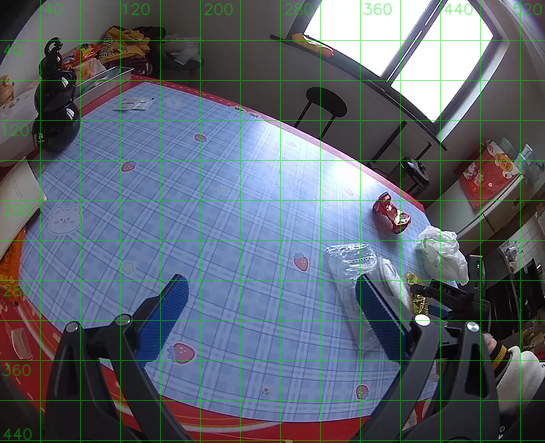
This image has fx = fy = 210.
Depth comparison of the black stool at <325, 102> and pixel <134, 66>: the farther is the black stool at <325, 102>.
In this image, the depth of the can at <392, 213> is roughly forty-four centimetres.
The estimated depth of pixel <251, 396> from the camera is seventeen centimetres.
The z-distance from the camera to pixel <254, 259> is twenty-nine centimetres.
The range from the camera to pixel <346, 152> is one hundred forty-six centimetres.
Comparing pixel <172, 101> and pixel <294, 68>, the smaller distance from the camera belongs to pixel <172, 101>.
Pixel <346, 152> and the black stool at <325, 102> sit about fifty-four centimetres from each other.
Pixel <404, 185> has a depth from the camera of one hundred twenty centimetres.
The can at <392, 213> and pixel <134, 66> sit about one hundred three centimetres from each other.
